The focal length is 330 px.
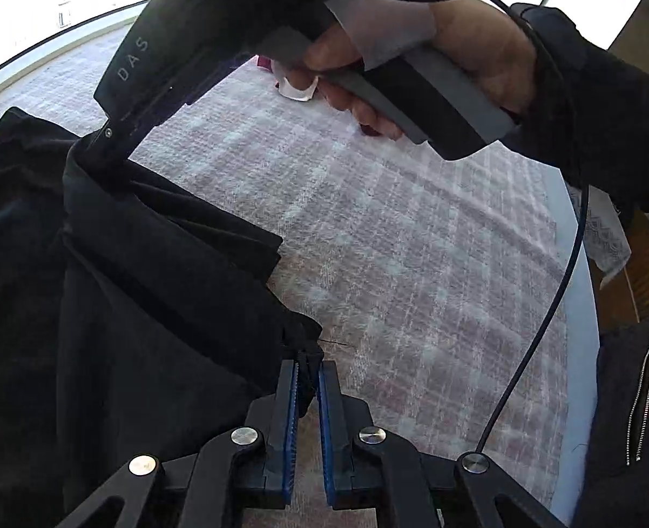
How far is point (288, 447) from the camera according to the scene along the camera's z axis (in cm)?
6.9

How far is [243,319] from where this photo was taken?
14.2cm

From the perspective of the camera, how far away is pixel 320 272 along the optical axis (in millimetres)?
211

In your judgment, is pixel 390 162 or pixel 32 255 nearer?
pixel 32 255

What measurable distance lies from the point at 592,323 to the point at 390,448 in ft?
1.180

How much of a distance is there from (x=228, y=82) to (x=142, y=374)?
0.311 meters

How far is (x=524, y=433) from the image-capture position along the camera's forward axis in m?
0.186

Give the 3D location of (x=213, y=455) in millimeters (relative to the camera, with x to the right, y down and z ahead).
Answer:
(-24, 42, 62)

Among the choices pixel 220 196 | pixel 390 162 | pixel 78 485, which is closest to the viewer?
pixel 78 485

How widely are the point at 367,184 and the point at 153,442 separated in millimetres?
240

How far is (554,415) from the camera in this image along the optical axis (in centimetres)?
20.2

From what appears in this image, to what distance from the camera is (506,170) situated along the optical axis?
0.379 meters

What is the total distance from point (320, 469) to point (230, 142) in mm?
246

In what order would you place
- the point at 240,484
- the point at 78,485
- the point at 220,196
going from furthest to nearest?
the point at 220,196 → the point at 78,485 → the point at 240,484

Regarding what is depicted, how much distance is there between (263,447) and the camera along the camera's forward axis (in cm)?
6.9

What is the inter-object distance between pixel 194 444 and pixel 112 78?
16.6 centimetres

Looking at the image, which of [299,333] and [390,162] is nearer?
[299,333]

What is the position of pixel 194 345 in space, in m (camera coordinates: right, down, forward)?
(-0.058, 0.036, 0.139)

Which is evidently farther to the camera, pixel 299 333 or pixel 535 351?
pixel 535 351

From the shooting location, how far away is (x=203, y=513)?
1.75 inches

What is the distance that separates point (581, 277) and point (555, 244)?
5.5 centimetres

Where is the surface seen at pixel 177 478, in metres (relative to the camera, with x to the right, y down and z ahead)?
(-0.032, 0.047, 0.057)

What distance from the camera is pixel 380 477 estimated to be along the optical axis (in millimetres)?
59
